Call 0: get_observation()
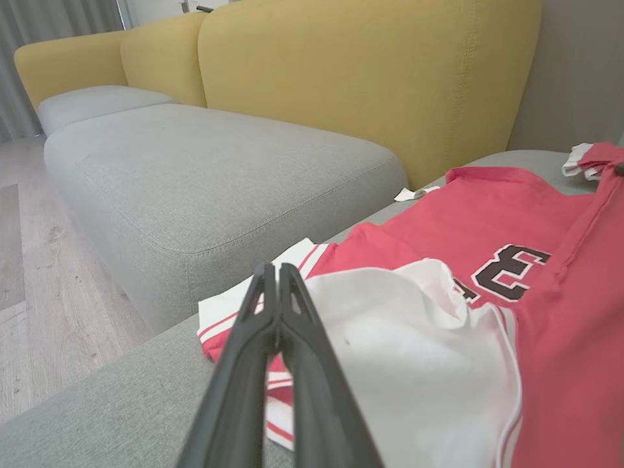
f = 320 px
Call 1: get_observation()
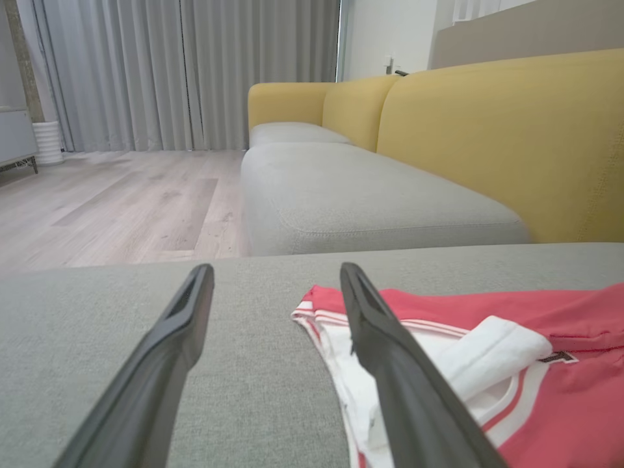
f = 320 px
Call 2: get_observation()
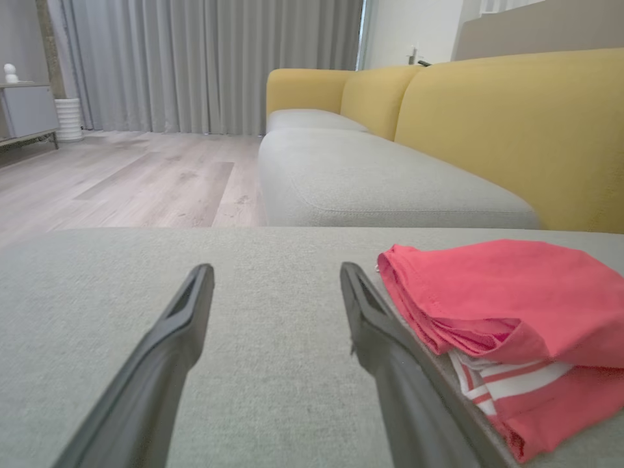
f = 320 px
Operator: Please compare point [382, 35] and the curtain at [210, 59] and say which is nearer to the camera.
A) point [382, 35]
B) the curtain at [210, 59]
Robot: A
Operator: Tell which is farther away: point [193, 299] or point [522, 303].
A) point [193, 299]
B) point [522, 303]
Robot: B
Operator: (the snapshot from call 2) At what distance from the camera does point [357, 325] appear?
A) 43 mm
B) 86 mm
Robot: B
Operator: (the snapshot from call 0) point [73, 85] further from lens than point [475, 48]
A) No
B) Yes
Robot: B
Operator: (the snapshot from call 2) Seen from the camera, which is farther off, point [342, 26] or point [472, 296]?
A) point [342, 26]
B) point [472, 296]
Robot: A
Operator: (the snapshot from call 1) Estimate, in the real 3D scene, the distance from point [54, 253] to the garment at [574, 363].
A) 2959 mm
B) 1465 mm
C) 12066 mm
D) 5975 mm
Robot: B
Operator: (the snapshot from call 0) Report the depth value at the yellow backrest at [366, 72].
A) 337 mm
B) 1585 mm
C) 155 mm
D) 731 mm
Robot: D
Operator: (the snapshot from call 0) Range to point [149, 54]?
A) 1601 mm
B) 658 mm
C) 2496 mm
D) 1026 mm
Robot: A
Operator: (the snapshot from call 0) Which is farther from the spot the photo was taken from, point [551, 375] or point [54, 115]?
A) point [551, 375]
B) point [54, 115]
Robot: B
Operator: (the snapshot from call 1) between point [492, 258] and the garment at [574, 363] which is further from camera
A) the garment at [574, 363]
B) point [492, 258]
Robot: B
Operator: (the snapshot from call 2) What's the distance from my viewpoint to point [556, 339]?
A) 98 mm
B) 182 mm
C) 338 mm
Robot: B
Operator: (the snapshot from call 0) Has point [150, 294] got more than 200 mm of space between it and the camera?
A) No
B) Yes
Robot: B
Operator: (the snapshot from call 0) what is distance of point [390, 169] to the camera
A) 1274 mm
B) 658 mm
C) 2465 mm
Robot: B
